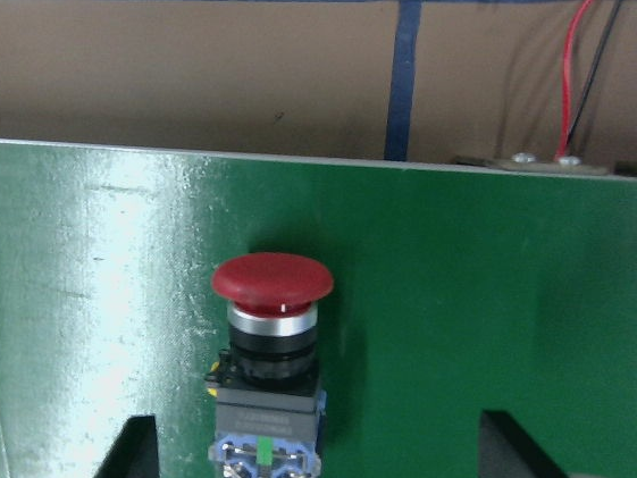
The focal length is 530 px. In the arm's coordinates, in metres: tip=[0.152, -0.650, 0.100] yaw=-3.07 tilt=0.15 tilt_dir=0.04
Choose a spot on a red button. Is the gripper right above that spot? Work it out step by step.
Red button: at (267, 283)
Going straight down, the gripper lands at: (316, 416)
Error right in the image: about -0.015 m
Error up in the image: about 0.042 m
Image right, in the arm's axes = (cos(yaw), sin(yaw)) = (cos(-3.07), sin(-3.07)) = (-0.997, -0.072)
Image up, in the arm's axes = (-sin(yaw), cos(yaw)) = (0.072, -0.997)
Move = error right * image right + error up * image up = -0.015 * (-0.997, -0.072) + 0.042 * (0.072, -0.997) = (0.018, -0.041) m
Target = tip + move = (0.152, -0.650) + (0.018, -0.041) = (0.170, -0.691) m
Length of the move = sqrt(0.018^2 + (-0.041)^2) = 0.045 m
Lined up (within 0.02 m)? 0.045 >= 0.02, so no
